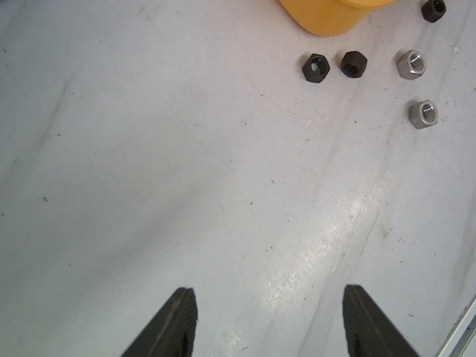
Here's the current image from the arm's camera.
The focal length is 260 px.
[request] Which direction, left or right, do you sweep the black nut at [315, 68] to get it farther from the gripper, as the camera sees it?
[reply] right
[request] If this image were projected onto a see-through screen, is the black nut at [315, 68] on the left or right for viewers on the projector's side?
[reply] right
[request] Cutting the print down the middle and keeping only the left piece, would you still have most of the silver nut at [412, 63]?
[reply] no
